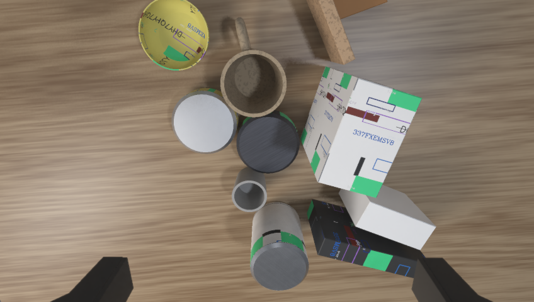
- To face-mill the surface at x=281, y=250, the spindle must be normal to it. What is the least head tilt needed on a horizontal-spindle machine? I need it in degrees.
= 89
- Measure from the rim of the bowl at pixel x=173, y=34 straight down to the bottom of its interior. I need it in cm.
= 3.1
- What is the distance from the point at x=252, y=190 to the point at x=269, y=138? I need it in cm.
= 9.7
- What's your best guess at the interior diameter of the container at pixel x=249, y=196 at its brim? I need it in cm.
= 4.1
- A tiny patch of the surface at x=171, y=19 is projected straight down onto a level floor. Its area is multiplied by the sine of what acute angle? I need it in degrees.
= 90
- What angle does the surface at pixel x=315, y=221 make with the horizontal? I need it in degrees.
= 90
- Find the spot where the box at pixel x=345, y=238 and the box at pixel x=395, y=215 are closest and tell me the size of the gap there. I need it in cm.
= 1.0
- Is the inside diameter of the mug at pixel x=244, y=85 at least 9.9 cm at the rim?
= No
